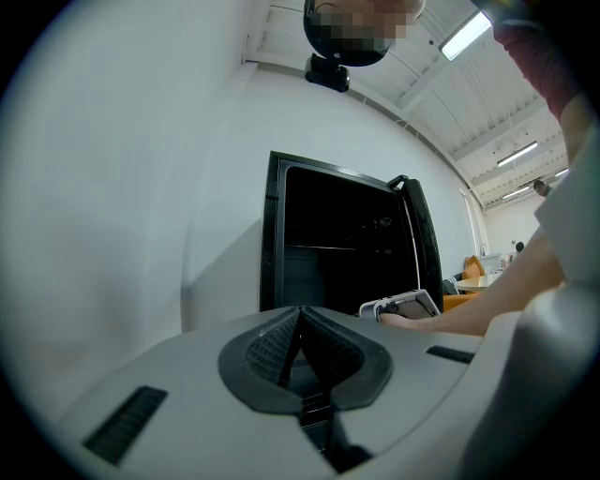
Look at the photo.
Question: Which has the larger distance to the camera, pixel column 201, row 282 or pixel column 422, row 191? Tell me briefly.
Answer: I'd go with pixel column 201, row 282.

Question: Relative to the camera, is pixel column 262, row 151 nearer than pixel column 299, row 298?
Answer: No

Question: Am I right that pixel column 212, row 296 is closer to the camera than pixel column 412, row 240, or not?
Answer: No

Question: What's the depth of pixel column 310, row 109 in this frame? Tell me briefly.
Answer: Pixel column 310, row 109 sits about 835 millimeters away.

